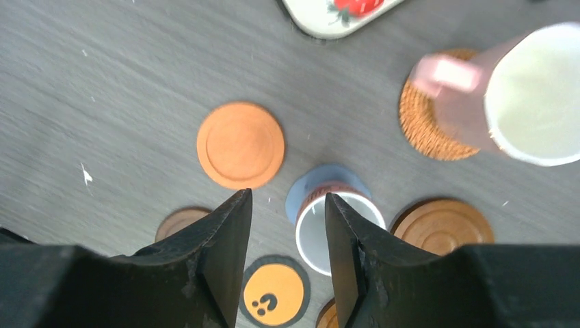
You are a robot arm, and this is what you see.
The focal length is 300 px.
The blue round coaster @ x=329, y=172 has a depth from the camera of 0.307 m.
Measured against the claw, the wicker coaster @ x=431, y=143 lies right.
Laterally, the blue round coaster @ x=329, y=172 lies away from the gripper tips by 0.042 m to the right.
